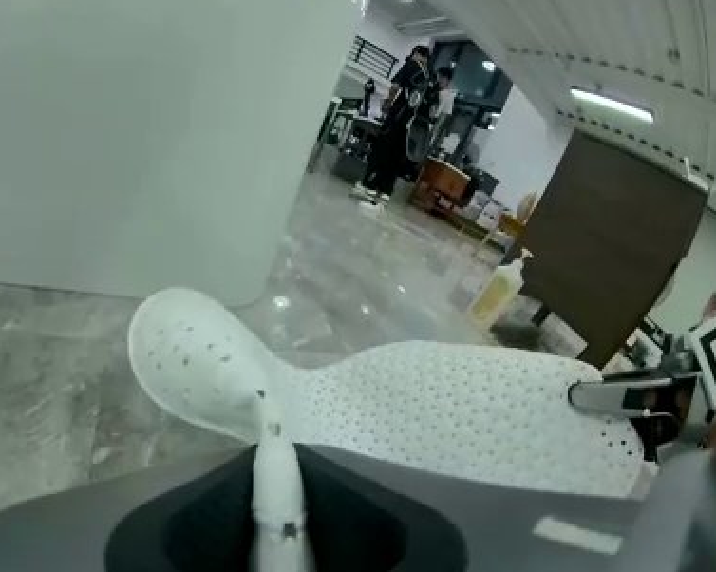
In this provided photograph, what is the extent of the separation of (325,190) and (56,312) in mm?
2006

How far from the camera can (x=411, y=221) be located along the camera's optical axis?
2740 millimetres

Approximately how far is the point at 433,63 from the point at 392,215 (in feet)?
5.743

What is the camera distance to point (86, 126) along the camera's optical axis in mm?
221

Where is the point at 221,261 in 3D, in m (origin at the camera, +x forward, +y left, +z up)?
(0.426, 0.219, 0.043)

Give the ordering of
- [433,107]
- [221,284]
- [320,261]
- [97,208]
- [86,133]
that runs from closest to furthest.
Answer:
1. [86,133]
2. [97,208]
3. [221,284]
4. [320,261]
5. [433,107]

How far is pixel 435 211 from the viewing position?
4.684 meters

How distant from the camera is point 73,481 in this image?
0.469 ft

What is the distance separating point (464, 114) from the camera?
6.861m

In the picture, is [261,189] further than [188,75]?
Yes

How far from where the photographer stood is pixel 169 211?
0.339 metres

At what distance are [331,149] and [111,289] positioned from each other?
361.6 cm

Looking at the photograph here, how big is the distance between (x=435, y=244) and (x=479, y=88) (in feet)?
22.411

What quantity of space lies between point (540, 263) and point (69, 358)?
120.5 centimetres

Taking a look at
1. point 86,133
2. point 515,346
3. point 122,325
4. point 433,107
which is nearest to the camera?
point 86,133

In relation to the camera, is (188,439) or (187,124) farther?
(187,124)

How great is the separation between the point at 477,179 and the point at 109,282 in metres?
6.247

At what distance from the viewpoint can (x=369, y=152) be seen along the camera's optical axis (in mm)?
3441

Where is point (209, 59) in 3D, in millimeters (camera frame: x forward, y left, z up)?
(263, 157, 278)

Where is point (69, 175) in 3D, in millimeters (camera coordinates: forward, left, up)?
(235, 356, 155)

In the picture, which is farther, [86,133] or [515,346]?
[515,346]

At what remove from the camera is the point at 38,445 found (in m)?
0.143

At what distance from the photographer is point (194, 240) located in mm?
383
